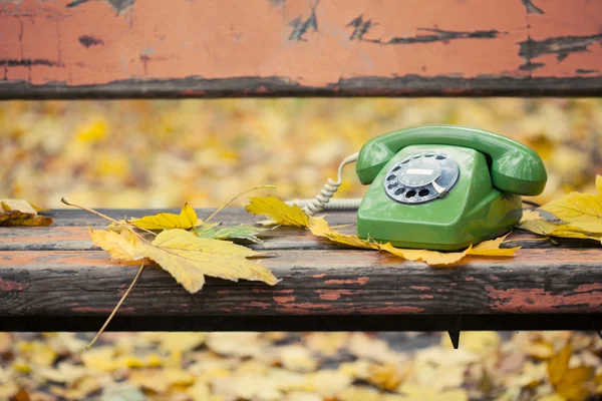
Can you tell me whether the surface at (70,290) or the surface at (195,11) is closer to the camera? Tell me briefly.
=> The surface at (70,290) is closer to the camera.
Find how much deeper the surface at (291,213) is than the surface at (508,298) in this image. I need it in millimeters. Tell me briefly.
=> I'd say 184 mm.
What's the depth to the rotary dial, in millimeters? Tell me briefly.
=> Approximately 1065 mm.
